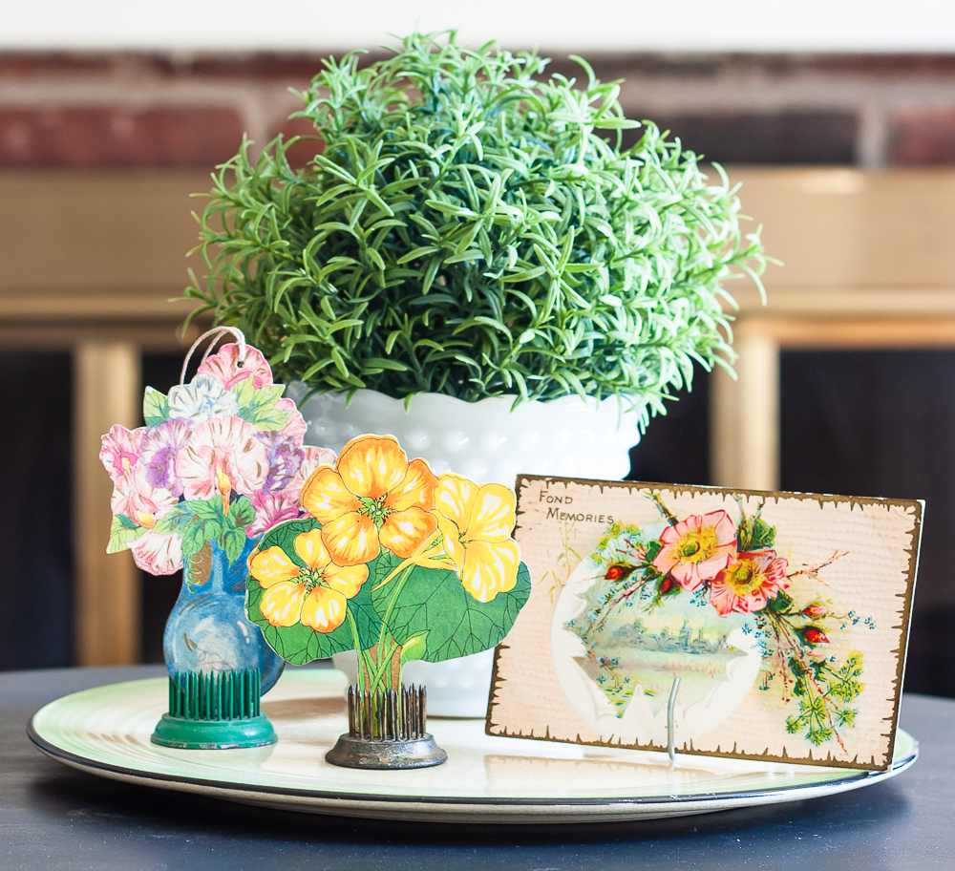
Operator: Determine whether the white milk glass pot is narrower than 300 mm.
a. No
b. Yes
Robot: b
Operator: What's the end-to-end length of the white ceramic platter?
a. 116 mm
b. 457 mm
c. 184 mm
d. 290 mm
Robot: d
Operator: Hey, which is nearer the camera, the white ceramic platter or the white milk glass pot?
a. the white ceramic platter
b. the white milk glass pot
Robot: a
